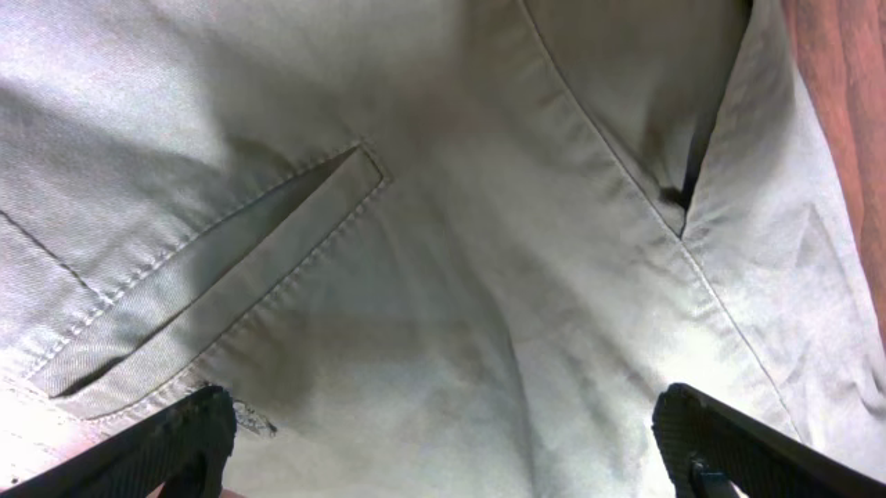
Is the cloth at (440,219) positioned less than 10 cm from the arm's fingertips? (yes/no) Yes.
